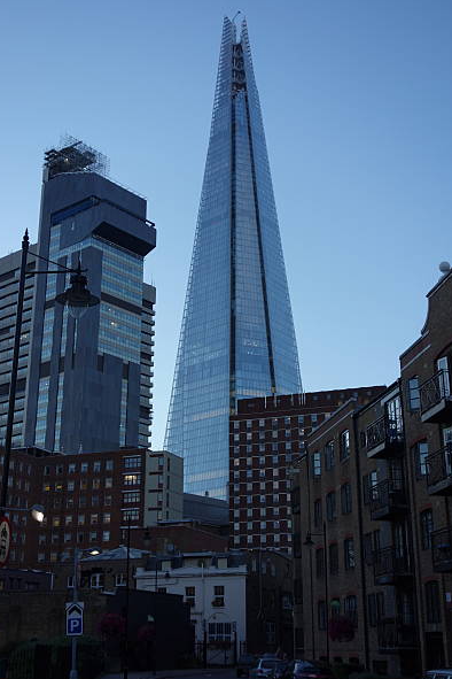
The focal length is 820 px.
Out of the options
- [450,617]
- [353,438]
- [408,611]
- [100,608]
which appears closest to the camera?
[450,617]

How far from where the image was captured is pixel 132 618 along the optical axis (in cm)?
6716

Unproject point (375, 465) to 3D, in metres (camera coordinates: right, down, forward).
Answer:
(8.56, 7.22, 46.73)

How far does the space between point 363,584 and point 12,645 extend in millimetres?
24534

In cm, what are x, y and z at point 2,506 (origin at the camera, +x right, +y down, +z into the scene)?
(-601, 448, 2199)

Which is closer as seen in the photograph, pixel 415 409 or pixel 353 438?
pixel 415 409

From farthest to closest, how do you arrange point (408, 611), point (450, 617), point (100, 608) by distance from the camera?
point (100, 608), point (408, 611), point (450, 617)

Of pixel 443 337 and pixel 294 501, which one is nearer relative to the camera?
pixel 443 337

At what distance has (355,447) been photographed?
50.6 m

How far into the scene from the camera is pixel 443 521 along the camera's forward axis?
36.1 metres

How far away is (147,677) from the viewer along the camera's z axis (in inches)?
2223

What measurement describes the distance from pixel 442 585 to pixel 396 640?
778cm

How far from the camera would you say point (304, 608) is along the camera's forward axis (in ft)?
197

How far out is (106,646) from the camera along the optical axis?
60408 mm

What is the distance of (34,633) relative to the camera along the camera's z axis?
205 feet

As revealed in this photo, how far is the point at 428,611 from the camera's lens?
38.6 meters

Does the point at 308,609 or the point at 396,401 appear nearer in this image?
the point at 396,401

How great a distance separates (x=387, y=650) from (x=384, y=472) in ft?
30.4

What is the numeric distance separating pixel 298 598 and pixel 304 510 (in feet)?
25.9

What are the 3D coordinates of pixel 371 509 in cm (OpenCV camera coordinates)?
(826, 967, 4650)

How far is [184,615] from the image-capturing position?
78.0m

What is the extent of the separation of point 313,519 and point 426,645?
20842 mm

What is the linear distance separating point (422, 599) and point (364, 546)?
9.60m
